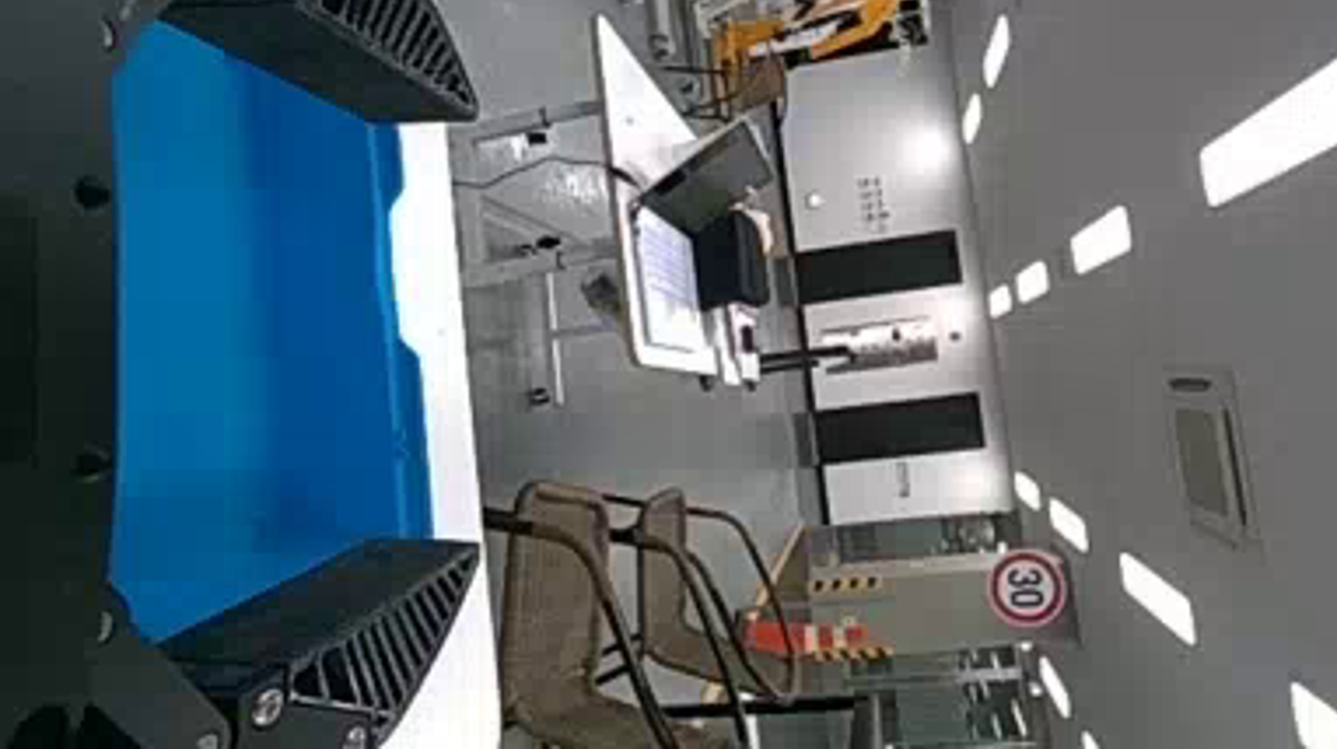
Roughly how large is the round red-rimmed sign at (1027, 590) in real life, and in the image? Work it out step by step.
True size ≈ 48.4 cm
Endpoints: (1027, 551), (1027, 628)
Size in pixels = 628 - 551 = 77 px
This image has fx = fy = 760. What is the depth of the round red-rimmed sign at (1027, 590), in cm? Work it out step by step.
Depth = focal length · true size / size in pixels = 760 · 48.4 / 77 = 477.7 cm
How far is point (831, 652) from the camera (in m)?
4.743
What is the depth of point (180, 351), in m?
0.346
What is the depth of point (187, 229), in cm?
35.9
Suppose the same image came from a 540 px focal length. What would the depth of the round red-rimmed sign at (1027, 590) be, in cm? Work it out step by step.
Depth = focal length · true size / size in pixels = 540 · 48.4 / 77 = 339.4 cm
